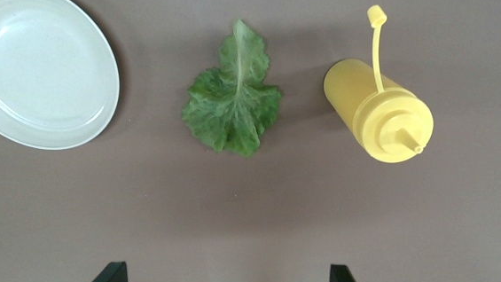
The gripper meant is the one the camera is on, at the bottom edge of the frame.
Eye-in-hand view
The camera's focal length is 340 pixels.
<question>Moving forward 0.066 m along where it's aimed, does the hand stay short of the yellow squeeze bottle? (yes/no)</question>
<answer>yes</answer>
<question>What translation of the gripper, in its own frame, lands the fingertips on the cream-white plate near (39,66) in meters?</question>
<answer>left: 0.251; up: 0.130; forward: 0.273</answer>
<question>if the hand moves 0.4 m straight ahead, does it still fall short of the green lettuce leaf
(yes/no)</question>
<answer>no</answer>
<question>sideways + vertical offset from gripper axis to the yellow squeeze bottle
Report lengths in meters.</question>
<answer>right: 0.118; up: 0.072</answer>
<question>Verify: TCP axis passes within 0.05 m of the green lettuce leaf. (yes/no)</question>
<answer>no</answer>
